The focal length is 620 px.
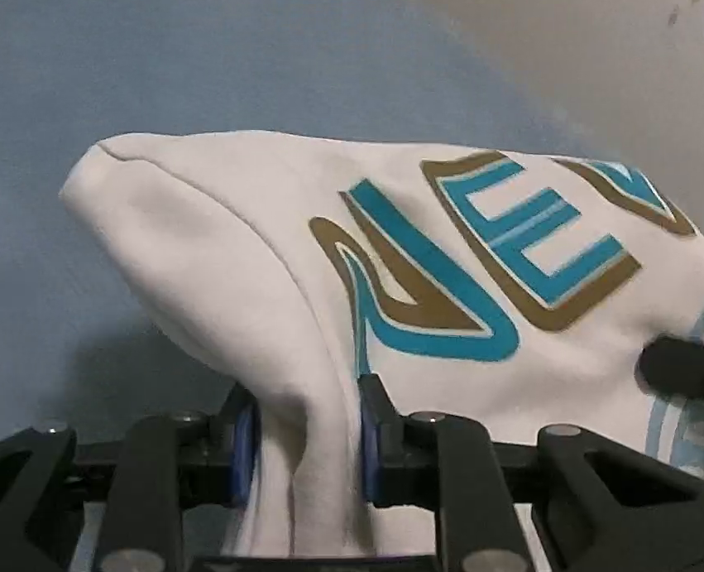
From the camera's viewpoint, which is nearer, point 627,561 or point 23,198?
point 627,561

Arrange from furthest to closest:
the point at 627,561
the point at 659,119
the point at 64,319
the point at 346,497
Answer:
the point at 659,119
the point at 64,319
the point at 346,497
the point at 627,561

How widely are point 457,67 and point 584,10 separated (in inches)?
38.10

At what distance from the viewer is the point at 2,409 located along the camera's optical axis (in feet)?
0.783

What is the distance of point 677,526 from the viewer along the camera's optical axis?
66 millimetres

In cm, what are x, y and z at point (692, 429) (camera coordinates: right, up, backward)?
(14.6, -6.4, -23.1)

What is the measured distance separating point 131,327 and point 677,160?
1.358 meters

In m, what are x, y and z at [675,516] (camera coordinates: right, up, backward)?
(0.042, -0.030, -0.068)

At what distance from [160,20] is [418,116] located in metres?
0.301

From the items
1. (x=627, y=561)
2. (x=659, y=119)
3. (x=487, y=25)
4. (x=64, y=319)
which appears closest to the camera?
(x=627, y=561)

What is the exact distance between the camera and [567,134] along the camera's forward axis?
0.757 m

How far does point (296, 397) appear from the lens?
0.129 metres

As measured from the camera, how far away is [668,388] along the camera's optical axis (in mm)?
232

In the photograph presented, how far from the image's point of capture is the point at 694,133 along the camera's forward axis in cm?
124.6

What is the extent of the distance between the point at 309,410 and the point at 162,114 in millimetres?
395

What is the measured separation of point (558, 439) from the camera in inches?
3.73

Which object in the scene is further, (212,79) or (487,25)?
(487,25)

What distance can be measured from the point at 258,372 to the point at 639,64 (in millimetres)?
1552

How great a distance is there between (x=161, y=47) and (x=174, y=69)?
4.9 cm

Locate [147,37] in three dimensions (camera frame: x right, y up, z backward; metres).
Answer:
(-0.206, 0.249, -0.565)

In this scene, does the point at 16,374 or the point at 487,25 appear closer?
the point at 16,374

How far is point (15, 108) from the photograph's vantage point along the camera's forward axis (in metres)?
0.402

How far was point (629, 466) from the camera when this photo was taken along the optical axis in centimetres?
8.7
